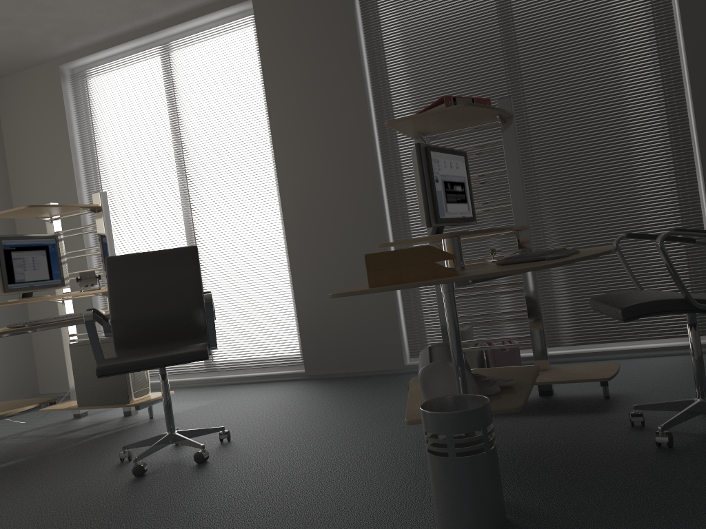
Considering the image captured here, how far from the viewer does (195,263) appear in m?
3.33

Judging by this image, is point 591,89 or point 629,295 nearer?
point 629,295

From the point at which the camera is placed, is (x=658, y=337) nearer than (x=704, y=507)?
No

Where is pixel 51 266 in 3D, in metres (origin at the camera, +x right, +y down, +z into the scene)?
(-2.00, 0.02, 4.06)

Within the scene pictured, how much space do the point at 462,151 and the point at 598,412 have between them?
1391mm

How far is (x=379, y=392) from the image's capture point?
3815 millimetres

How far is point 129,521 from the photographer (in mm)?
2250

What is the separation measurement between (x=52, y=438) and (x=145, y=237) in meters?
2.03

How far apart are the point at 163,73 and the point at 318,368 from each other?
109 inches

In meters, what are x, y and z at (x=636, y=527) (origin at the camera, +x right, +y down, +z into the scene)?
(0.77, 0.72, 1.66)

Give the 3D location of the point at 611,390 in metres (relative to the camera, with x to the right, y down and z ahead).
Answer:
(1.31, 0.64, 3.11)

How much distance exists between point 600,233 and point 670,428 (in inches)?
68.2

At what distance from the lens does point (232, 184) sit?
5.03m

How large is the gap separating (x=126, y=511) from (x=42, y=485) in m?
0.76

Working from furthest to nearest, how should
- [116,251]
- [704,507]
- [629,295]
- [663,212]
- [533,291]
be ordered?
[116,251], [663,212], [533,291], [629,295], [704,507]

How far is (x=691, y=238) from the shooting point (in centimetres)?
256

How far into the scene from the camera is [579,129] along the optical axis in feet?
12.8

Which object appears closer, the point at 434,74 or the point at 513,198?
the point at 513,198

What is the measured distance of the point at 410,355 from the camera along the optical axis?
14.5 feet

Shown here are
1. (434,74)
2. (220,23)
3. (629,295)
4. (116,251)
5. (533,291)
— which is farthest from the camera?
(116,251)

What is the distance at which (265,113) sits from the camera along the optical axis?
477 cm

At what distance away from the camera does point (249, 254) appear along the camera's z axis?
5.00 metres

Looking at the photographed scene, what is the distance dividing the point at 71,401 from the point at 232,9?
125 inches
